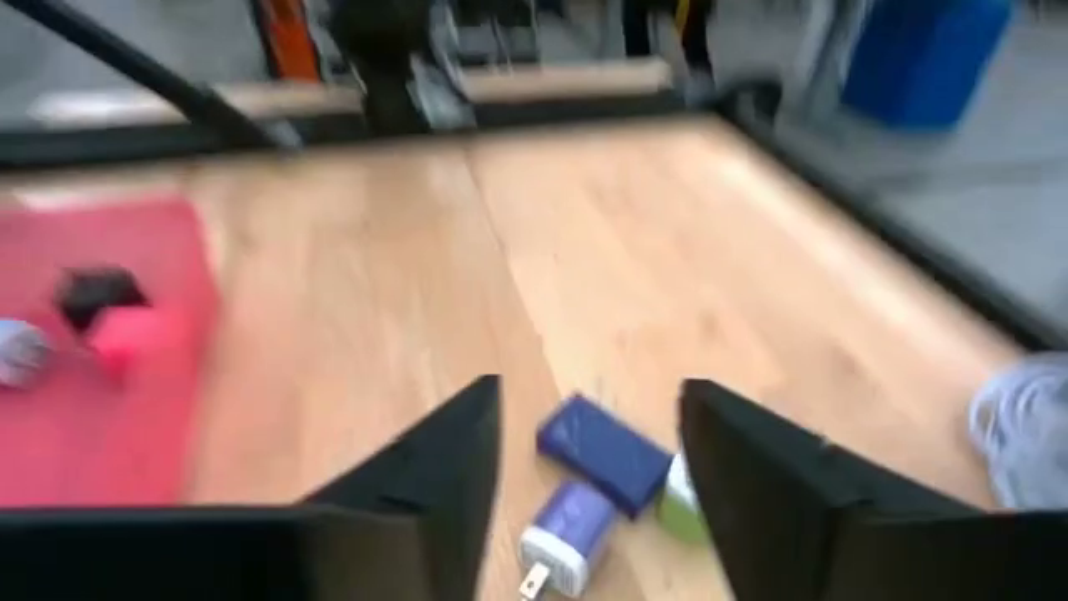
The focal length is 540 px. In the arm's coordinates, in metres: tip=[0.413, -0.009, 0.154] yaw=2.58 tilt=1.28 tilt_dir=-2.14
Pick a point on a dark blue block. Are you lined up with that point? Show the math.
Dark blue block: at (584, 436)
Spot straight below the gripper: below the image
Offset right in the image ≈ 0.013 m
Offset up in the image ≈ 0.094 m
Image right, in the arm's axes = (cos(yaw), sin(yaw)) = (cos(2.58), sin(2.58)) = (-0.846, 0.533)
Image up, in the arm's axes = (-sin(yaw), cos(yaw)) = (-0.533, -0.846)
Move = offset right · image right + offset up · image up = 0.013 · (-0.846, 0.533) + 0.094 · (-0.533, -0.846) = (-0.061, -0.073) m
Target = tip + move = (0.413, -0.009) + (-0.061, -0.073) = (0.352, -0.082) m
Length of the move = √((-0.061)² + (-0.073)²) = 0.095 m
Lined up (within 0.02 m)? 0.095 ≥ 0.02, so no
